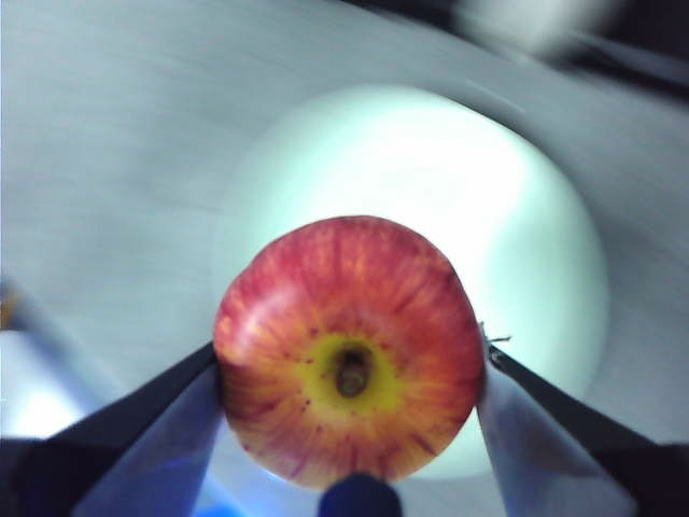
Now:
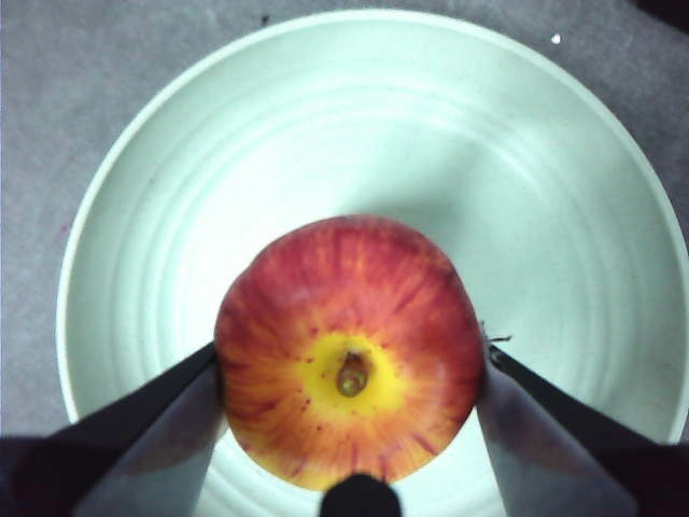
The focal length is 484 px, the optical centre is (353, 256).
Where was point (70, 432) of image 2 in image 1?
on the gripper
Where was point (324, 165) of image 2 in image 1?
[375, 192]
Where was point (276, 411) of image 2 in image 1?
moved
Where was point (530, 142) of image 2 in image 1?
[491, 165]
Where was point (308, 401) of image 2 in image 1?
moved
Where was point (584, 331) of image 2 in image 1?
[538, 280]
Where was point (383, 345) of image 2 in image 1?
moved
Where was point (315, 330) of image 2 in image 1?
moved
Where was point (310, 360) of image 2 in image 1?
moved
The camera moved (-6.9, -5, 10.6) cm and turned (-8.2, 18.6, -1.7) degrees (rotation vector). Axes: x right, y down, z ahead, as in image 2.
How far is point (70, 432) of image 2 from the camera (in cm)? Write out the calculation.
Same point in image 1: it moves with the camera, so can't triangulate
Estimated depth ~ 8.1 cm
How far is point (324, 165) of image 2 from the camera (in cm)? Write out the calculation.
Same point in image 1: (375, 192)
Lens distortion: small
Without the rotation = (375, 192) rotated by (8.2, -18.6, 1.7) degrees = (215, 113)
Disparity in x = 215 - 324 = -109 px
Pixels from centre = 215 - 353 = -138 px
Depth = (focal length * move right - pixels from centre * move ahead) / disparity = (484 * (-6.9) - (-138) * 10.6) / (-109) = (-3339.6 - (-1462.8)) / (-109) = -1876.8 / (-109) = 17.2 cm
